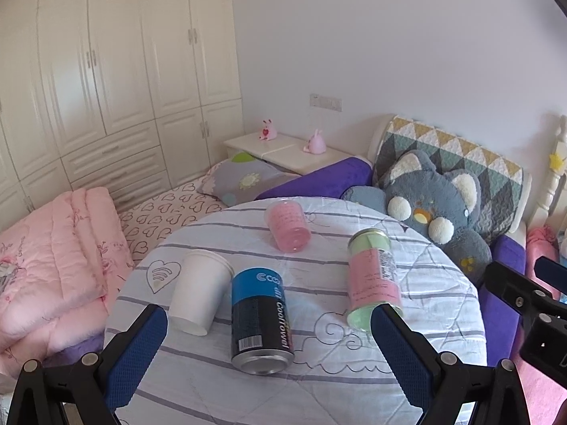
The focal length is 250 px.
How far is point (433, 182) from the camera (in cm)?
71.5
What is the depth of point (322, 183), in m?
0.869
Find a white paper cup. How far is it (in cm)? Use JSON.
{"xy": [201, 290], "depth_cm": 27.8}
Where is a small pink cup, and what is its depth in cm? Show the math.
Location: (287, 226)
Opposite edges: (279, 201), (296, 251)
Span in pixels = √((296 - 279)² + (251 - 201)²) = 53 px
Real span ≈ 8.6 cm
Distance from the camera = focal length × real span / span in pixels = 250 × 8.6 / 53 = 40.6 cm
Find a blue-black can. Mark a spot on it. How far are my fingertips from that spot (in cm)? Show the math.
Where the fingertips would meet: at (267, 299), depth ≈ 13.1 cm
Blue-black can: at (261, 320), depth ≈ 23.5 cm
Ahead = object depth - fingertip depth = 23.5 - 13.1 = 10.4 cm
Right of the fingertips ≈ -0.6 cm
Down from the fingertips ≈ 4.9 cm
Straight-line distance = √(ahead² + right² + down²) = √(10.4² + (-0.6)² + 4.9²) = 11.5 cm
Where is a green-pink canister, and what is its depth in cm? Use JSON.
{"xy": [373, 278], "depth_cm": 26.0}
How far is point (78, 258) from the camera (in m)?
0.667
